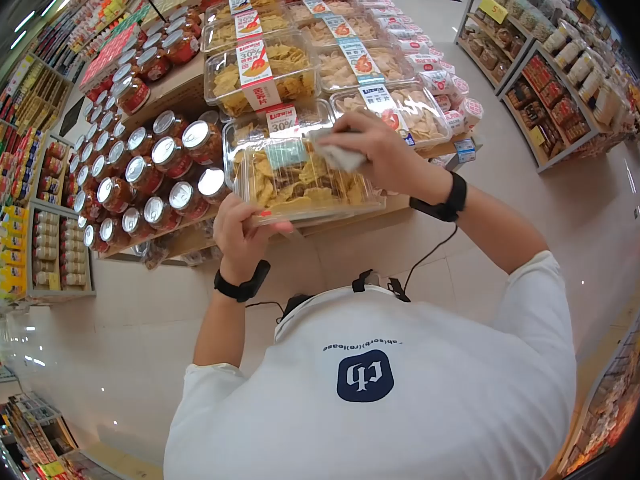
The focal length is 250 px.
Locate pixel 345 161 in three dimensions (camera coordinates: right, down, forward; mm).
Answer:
(33, -96, 290)

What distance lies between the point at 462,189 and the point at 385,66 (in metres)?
0.604

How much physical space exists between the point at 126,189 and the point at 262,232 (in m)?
0.637

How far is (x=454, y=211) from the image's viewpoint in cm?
28.8

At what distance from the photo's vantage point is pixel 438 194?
0.286 metres

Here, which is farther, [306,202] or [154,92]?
[154,92]

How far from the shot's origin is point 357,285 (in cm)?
51.1

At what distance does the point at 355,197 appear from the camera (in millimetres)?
391

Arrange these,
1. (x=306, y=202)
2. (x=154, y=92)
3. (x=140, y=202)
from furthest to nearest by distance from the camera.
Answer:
(x=140, y=202)
(x=154, y=92)
(x=306, y=202)

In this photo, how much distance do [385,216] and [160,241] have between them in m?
1.232

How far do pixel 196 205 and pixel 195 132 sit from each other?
20.9 centimetres

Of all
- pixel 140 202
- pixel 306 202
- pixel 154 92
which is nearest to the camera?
pixel 306 202

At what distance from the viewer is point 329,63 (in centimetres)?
63.8

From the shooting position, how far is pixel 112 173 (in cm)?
60.9

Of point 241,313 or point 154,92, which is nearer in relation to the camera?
point 241,313

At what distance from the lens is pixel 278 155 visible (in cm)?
31.8

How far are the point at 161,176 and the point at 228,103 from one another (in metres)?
0.299

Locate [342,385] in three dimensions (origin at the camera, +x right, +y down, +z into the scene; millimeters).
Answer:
(24, 145, 215)

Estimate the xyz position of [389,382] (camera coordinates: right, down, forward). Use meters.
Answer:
(0.069, 0.137, 0.203)

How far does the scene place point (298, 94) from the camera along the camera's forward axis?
0.610 meters

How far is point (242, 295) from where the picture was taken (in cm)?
35.8

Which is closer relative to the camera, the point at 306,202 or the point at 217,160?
the point at 306,202

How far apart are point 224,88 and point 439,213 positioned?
1.914ft
